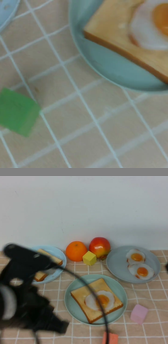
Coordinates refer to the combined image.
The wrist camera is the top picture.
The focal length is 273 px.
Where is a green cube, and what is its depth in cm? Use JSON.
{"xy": [14, 112], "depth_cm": 27.7}
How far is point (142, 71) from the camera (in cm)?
32.9
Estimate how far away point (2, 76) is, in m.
0.323
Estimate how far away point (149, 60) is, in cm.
31.5
